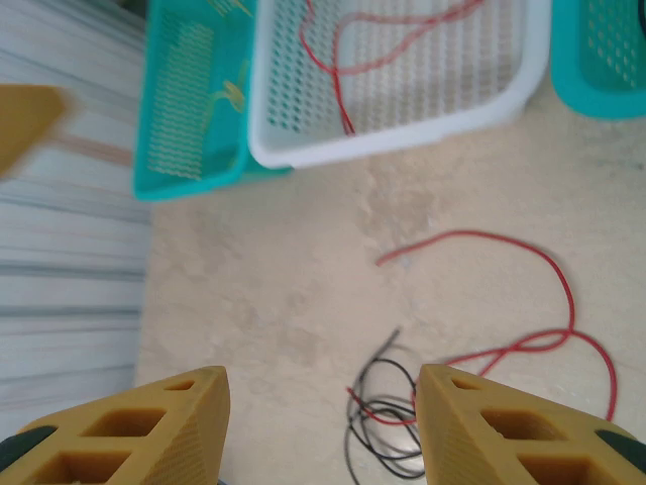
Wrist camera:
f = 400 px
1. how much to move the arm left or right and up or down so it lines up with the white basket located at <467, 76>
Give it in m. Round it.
right by 0.13, up by 0.04
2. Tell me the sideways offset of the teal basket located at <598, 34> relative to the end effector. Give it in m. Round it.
right by 0.16
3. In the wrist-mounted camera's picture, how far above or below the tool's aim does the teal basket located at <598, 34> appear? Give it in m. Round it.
up by 0.08
